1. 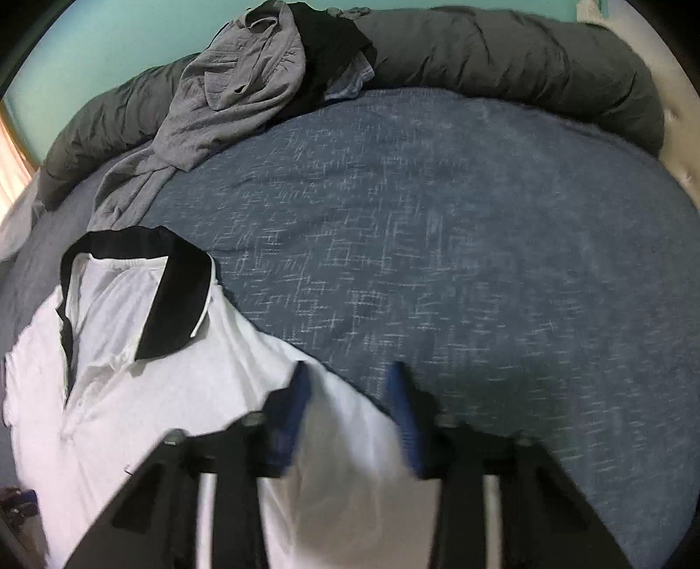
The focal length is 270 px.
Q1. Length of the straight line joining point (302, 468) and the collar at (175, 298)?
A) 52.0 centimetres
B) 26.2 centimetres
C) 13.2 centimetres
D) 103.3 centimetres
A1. C

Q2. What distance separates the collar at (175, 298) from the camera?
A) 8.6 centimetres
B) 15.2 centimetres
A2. B

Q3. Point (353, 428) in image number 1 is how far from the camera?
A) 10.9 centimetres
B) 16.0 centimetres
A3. A

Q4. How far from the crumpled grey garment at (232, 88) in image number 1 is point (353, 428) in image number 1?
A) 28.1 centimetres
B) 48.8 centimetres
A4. B

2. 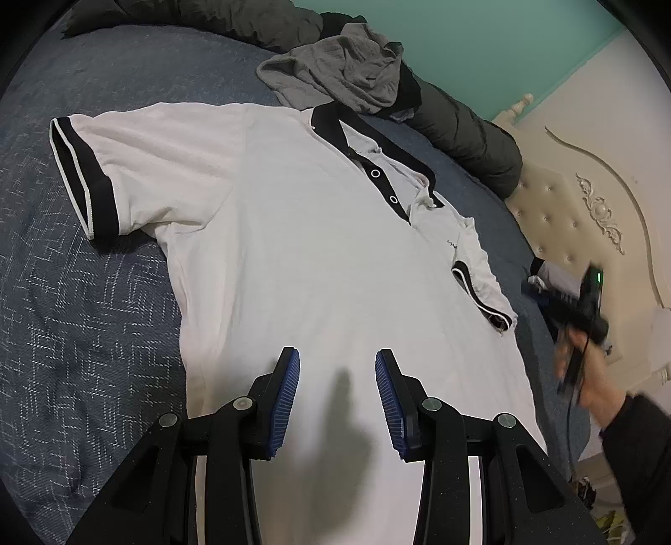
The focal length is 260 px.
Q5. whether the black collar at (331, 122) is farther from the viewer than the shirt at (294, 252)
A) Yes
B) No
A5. A

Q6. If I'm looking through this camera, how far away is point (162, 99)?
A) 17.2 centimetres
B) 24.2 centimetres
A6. A

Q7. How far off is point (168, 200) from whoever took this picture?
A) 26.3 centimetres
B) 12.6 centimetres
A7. B

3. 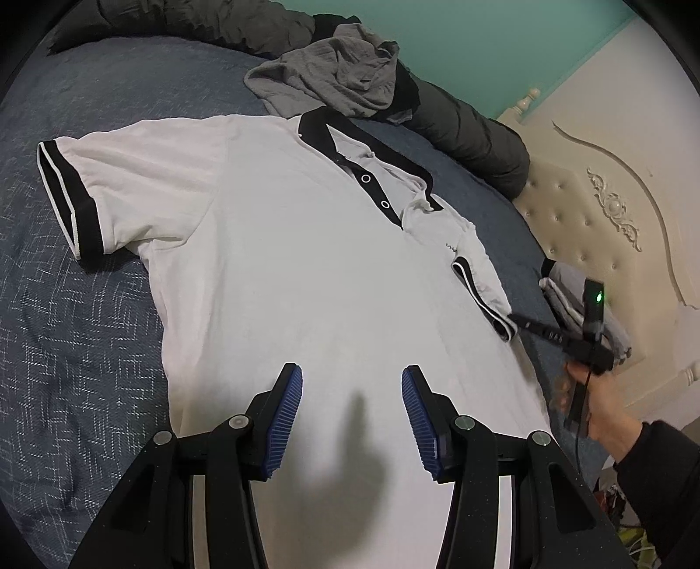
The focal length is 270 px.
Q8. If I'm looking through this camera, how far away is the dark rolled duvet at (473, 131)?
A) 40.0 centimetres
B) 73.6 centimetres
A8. B

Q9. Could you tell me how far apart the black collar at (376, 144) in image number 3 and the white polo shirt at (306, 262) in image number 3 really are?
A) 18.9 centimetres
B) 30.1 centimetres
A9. B

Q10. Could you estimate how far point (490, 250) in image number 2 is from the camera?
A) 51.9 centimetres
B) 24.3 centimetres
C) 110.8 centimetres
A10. A

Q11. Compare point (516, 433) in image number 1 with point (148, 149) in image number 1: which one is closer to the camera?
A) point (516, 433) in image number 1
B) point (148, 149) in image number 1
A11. A

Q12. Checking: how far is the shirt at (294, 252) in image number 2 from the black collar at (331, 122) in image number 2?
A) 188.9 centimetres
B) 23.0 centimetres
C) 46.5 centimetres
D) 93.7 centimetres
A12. B

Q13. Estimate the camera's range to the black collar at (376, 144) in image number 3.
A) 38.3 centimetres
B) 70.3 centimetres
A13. A

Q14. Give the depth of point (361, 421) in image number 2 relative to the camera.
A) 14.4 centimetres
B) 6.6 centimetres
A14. A

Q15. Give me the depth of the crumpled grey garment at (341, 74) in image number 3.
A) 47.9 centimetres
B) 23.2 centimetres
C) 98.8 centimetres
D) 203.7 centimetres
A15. A

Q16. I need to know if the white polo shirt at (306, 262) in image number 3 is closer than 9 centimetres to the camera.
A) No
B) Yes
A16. A

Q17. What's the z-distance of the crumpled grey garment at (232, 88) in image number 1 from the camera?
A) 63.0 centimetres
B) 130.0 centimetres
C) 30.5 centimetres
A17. C

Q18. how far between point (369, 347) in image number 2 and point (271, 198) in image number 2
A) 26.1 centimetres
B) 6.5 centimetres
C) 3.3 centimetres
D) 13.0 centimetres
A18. D

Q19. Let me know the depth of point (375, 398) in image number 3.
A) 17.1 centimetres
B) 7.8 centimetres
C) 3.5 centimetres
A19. A

